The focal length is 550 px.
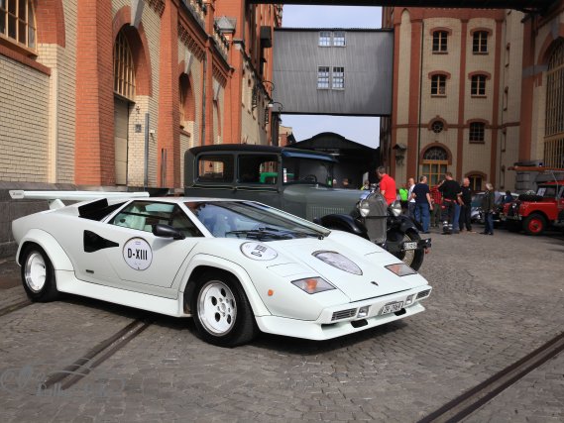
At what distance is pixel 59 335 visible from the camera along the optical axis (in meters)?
4.72

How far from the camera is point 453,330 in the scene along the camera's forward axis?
204 inches

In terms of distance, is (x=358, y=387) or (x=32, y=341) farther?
(x=32, y=341)

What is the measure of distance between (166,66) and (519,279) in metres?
11.4

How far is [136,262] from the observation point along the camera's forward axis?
200 inches

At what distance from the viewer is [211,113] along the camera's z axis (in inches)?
876

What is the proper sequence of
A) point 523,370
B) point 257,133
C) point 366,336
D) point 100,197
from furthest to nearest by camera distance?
point 257,133 > point 100,197 > point 366,336 > point 523,370

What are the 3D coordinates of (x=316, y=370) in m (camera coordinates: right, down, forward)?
(0.25, 1.15, 3.97)

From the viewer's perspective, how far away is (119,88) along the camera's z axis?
44.5 feet

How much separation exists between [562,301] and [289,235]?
378 centimetres

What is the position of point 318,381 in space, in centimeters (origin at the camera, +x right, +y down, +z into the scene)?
(25, 116, 373)

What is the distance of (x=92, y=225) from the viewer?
18.3ft

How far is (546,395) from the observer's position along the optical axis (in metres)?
3.55

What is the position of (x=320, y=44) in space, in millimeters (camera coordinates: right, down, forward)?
(2778, -12041, 39457)

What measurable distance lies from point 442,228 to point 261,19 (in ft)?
77.4

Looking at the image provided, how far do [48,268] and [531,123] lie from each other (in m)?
25.8

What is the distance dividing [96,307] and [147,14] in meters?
10.8

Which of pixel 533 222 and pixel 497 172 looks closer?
pixel 533 222

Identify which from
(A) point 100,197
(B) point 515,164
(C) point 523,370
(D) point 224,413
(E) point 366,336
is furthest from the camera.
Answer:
(B) point 515,164

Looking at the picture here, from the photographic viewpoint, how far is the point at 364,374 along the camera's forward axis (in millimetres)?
3886

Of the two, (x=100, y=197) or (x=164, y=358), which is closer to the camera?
(x=164, y=358)

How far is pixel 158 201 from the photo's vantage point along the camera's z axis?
5435mm

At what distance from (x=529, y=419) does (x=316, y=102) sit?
37.2 metres
